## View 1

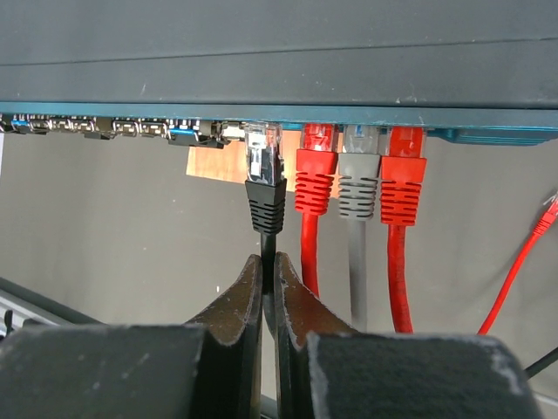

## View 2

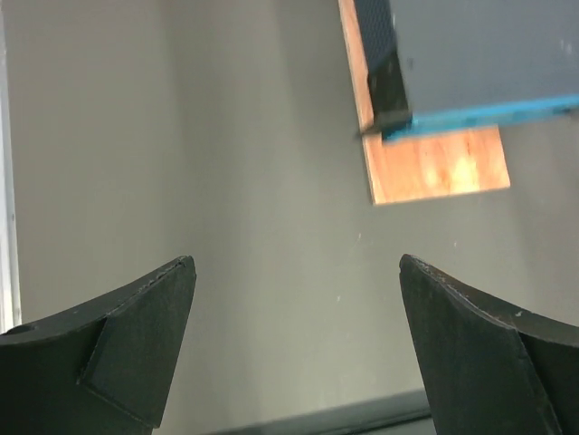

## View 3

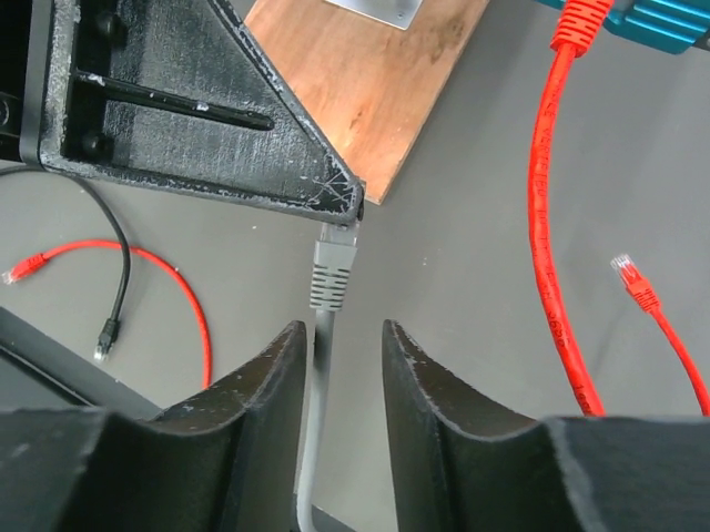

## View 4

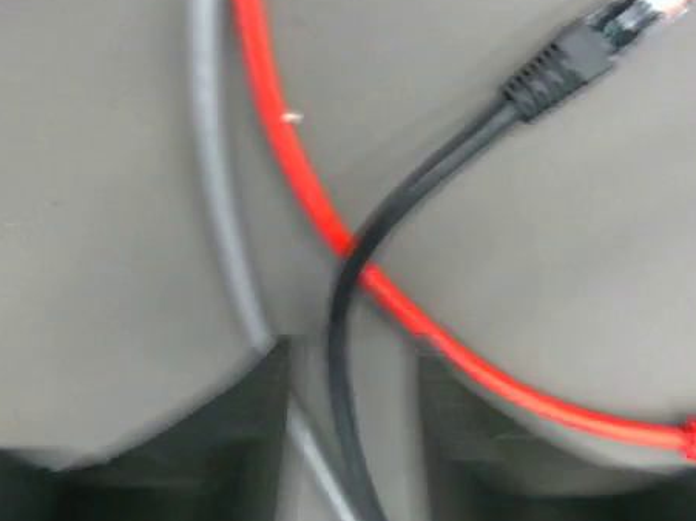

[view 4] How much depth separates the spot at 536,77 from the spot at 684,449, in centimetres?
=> Behind the spot at 536,77, at a greater camera distance, sits the spot at 684,449, by 2.7 centimetres.
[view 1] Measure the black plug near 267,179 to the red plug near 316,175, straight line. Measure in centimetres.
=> Measured point to point, the black plug near 267,179 and the red plug near 316,175 are 1.9 centimetres apart.
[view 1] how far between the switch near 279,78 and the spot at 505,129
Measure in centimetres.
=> Between the switch near 279,78 and the spot at 505,129, the distance is 6.7 centimetres.
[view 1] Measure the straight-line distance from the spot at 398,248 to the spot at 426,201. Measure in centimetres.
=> Going straight from the spot at 398,248 to the spot at 426,201 covers 27.4 centimetres.
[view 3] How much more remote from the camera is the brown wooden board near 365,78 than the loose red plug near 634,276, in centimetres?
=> Behind the loose red plug near 634,276, at a greater camera distance, sits the brown wooden board near 365,78, by 12.5 centimetres.
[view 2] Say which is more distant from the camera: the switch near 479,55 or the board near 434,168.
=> Comparing the switch near 479,55 with the board near 434,168, the object at greater depth is the board.
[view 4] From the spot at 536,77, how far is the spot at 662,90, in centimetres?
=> Going straight from the spot at 536,77 to the spot at 662,90 covers 3.0 centimetres.
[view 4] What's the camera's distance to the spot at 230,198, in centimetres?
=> From the look of it, the spot at 230,198 is 16.4 centimetres from the camera.
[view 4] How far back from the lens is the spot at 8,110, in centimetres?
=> The depth of the spot at 8,110 is 16.3 centimetres.
